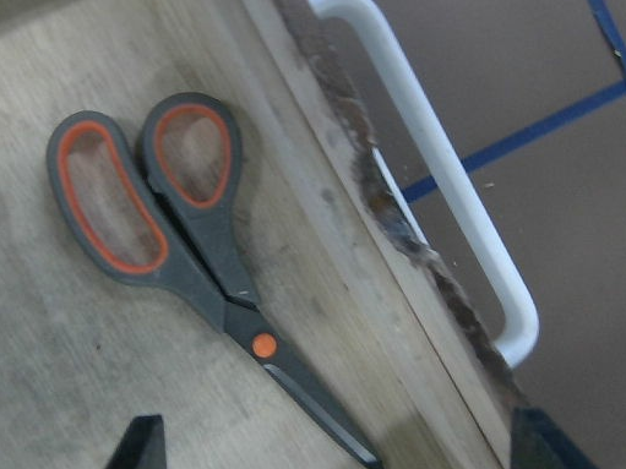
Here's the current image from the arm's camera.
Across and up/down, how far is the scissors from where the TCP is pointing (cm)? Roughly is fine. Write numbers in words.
Five centimetres to the left, three centimetres up
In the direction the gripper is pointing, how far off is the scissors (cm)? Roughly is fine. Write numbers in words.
Seven centimetres
